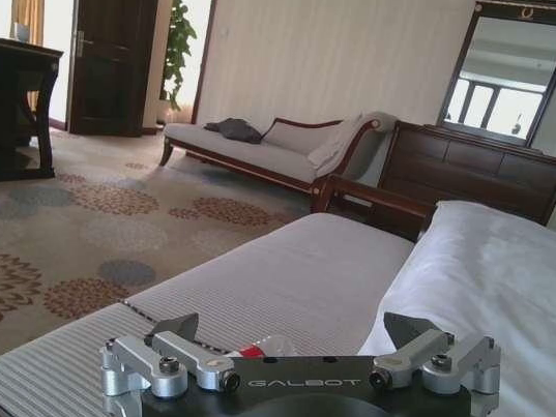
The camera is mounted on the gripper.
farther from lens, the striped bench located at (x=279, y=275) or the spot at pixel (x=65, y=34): spot at pixel (x=65, y=34)
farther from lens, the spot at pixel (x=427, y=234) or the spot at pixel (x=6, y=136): spot at pixel (x=6, y=136)
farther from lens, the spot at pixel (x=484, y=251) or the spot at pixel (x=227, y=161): spot at pixel (x=227, y=161)
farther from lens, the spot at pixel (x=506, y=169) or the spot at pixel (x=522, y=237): spot at pixel (x=506, y=169)
